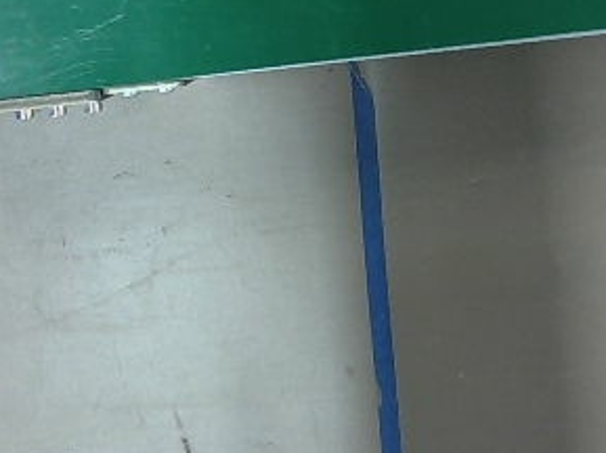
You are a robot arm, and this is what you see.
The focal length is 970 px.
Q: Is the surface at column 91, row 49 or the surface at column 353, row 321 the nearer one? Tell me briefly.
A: The surface at column 91, row 49 is nearer.
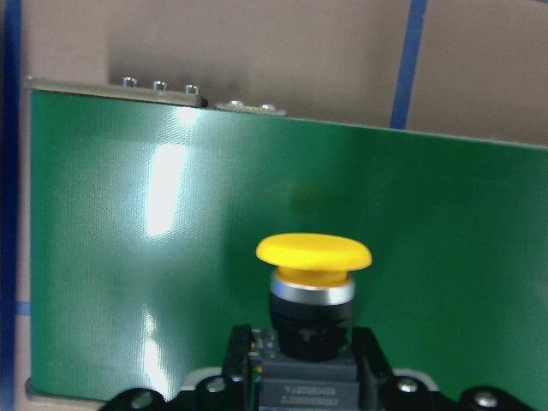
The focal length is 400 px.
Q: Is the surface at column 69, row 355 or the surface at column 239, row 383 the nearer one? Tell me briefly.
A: The surface at column 239, row 383 is nearer.
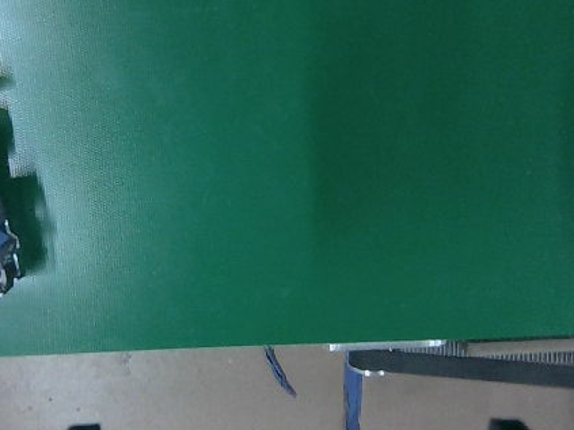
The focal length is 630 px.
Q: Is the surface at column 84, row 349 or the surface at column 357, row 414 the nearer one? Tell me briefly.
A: The surface at column 84, row 349 is nearer.
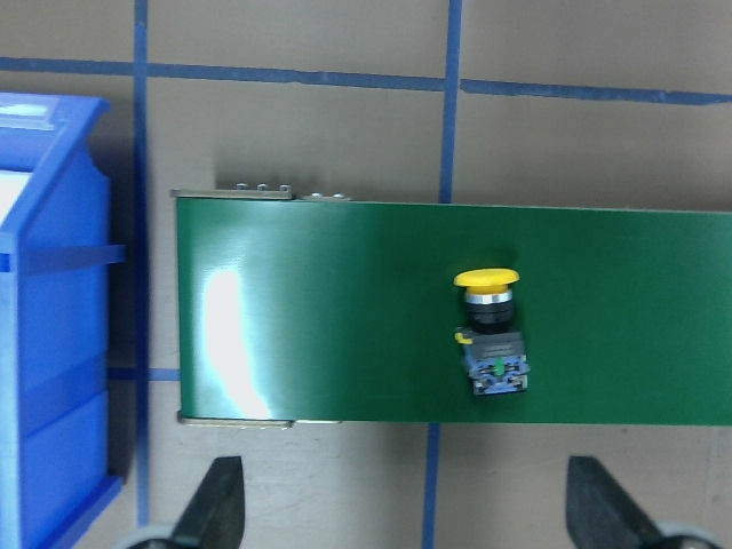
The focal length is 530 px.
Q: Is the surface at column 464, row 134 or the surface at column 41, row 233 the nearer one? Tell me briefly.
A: The surface at column 41, row 233 is nearer.
